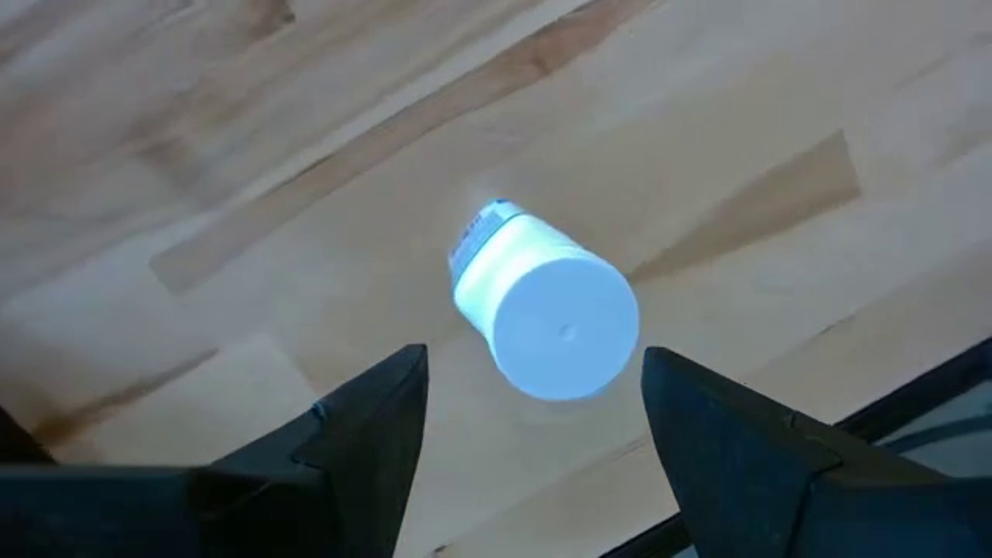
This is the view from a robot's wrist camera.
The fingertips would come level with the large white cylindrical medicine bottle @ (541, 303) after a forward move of 1.9 cm.
